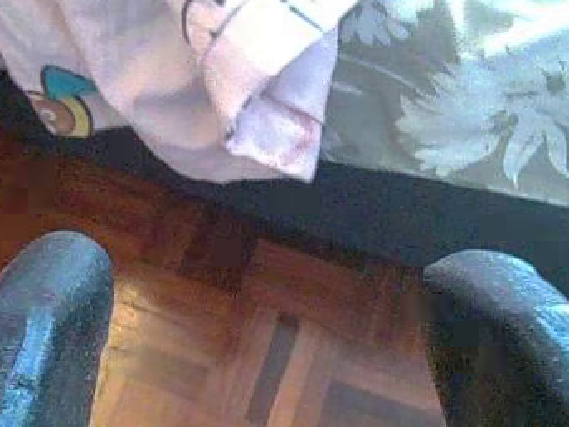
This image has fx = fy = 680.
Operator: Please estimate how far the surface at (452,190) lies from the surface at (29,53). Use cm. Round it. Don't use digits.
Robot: Thirty-seven centimetres
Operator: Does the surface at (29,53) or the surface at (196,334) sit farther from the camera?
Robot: The surface at (196,334)
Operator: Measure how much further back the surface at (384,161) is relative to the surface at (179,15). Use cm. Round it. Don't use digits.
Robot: Eighteen centimetres
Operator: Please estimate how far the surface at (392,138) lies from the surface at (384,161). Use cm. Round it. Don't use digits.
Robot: Three centimetres
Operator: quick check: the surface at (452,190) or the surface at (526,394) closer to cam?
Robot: The surface at (526,394)
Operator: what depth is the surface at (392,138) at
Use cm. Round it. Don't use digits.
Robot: Fifty-four centimetres
